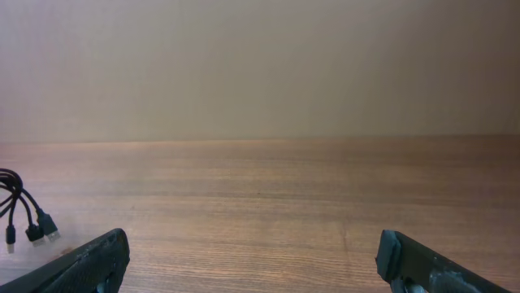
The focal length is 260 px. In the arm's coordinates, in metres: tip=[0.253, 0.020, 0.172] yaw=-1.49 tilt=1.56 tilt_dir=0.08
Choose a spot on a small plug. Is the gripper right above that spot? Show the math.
Small plug: at (54, 234)
Going straight down, the gripper lands: below the picture
Gap right in the picture: about -0.305 m
Gap up in the picture: about 0.213 m
Picture right, in the arm's axes = (cos(yaw), sin(yaw)) = (cos(-1.49), sin(-1.49)) = (0.081, -0.997)
Picture up, in the arm's axes = (-sin(yaw), cos(yaw)) = (0.997, 0.081)
Move = gap right * picture right + gap up * picture up = -0.305 * (0.081, -0.997) + 0.213 * (0.997, 0.081) = (0.188, 0.321) m
Target = tip + move = (0.253, 0.020) + (0.188, 0.321) = (0.441, 0.341) m
Distance to move = sqrt(0.188^2 + 0.321^2) = 0.372 m
Lined up (within 0.02 m)? 0.372 >= 0.02, so no
